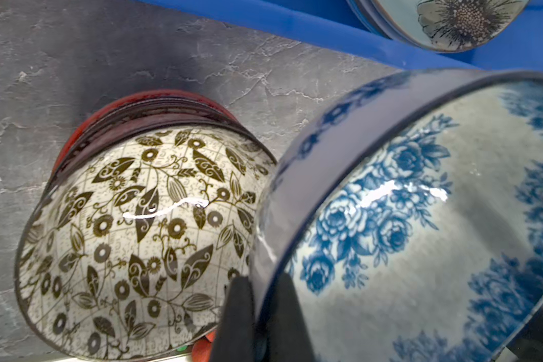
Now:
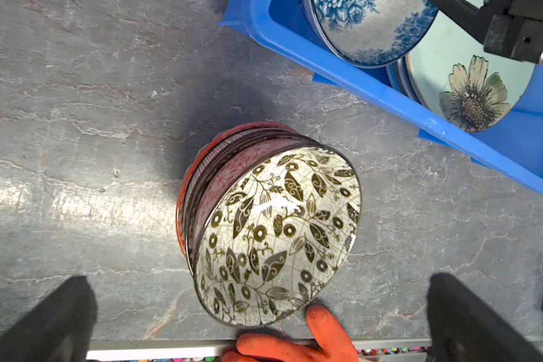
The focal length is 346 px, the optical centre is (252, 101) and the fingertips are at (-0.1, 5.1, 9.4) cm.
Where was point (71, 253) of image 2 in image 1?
out of view
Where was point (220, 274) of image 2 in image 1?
[115, 293]
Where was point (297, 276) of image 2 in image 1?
[223, 277]
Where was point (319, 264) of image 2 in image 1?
[248, 260]
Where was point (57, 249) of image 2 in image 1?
out of view
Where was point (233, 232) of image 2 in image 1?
[136, 234]
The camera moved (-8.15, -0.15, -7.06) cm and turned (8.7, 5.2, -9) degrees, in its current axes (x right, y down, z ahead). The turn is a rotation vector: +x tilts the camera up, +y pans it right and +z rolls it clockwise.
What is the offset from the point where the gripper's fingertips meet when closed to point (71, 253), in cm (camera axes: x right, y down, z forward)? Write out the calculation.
Same point in image 1: out of view, so can't triangulate
Depth by eye ≈ 26.4 cm
Right of the camera ≈ -13.9 cm
Down from the camera ≈ 10.9 cm
From the fingertips = (right, down, depth) - fingertips = (-13.9, 10.9, 26.4) - (-0.1, 5.1, 9.4) = (-13.8, 5.8, 17.0) cm
Would closing now pinch that exact spot? no
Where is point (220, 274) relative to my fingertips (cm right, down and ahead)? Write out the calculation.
Same point in image 1: (115, 293)
Lens distortion: small
With the camera's turn undone = (115, 293) rotated by (-8.7, -5.2, 9) degrees = (23, 349)
Disparity in x = 23 - 220 = -197 px
Pixels from centre = 23 - 252 = -229 px
Depth = (focal length * move right - pixels from centre * move ahead) / disparity = (346 * (-8.15) - (-229) * (-7.06)) / (-197) = (-2819.9 - 1616.74) / (-197) = -4436.64 / (-197) = 22.5 cm
Right of the camera ≈ -2.1 cm
Down from the camera ≈ 10.6 cm
From the fingertips = (right, down, depth) - fingertips = (-2.1, 10.6, 22.5) - (-0.1, 5.1, 9.4) = (-2.0, 5.5, 13.1) cm
Would closing now pinch that exact spot? no
